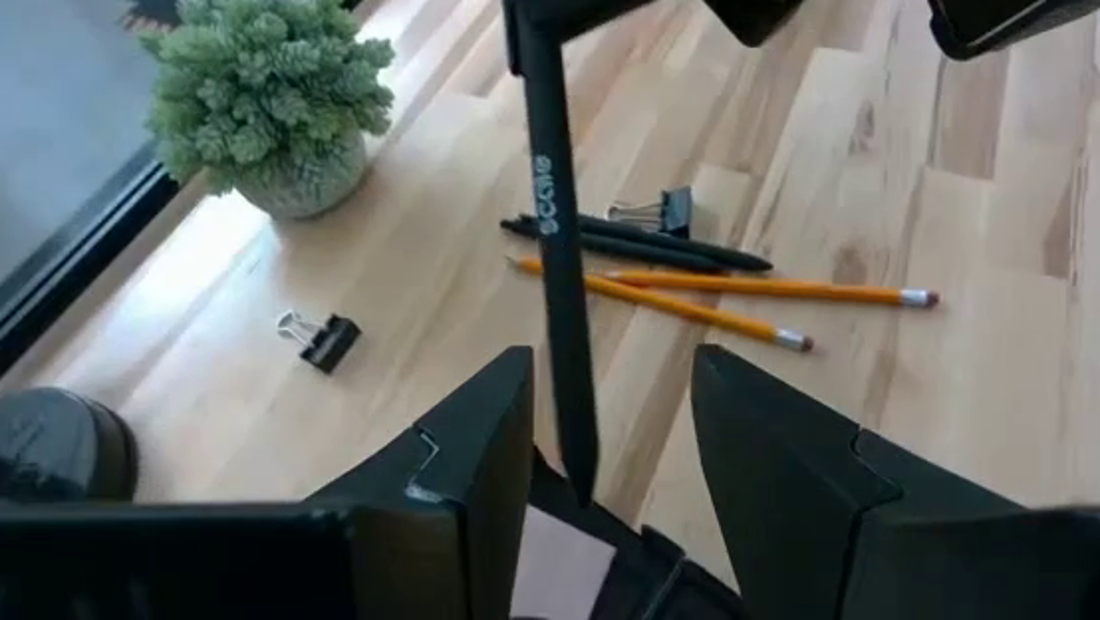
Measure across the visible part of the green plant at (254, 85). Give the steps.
Actual size ≈ 12.8 cm
Edges: (155, 93), (375, 77)
Apparent size = √((375 − 155)² + (93 − 77)²) = 221 px
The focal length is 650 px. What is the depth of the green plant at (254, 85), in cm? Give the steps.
Depth = focal length × actual size ÷ apparent size = 650 × 12.8 ÷ 221 = 37.6 cm
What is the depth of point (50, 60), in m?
2.208
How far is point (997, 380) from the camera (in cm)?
33.1
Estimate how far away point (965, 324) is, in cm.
35.0
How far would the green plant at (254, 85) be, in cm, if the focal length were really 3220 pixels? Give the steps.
Depth = focal length × actual size ÷ apparent size = 3220 × 12.8 ÷ 221 = 186.5 cm
